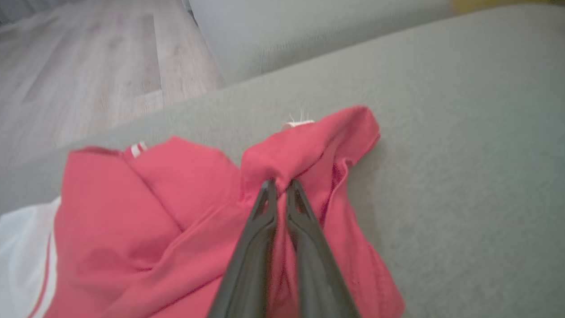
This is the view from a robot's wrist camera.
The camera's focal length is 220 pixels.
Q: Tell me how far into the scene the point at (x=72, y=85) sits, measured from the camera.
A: about 108 cm
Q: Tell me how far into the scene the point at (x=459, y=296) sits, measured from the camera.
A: about 11 cm
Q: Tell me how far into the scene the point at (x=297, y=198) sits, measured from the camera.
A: about 9 cm
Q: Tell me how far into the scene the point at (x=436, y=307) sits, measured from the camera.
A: about 11 cm
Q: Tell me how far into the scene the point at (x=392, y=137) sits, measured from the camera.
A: about 18 cm
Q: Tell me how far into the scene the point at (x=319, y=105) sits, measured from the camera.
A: about 22 cm
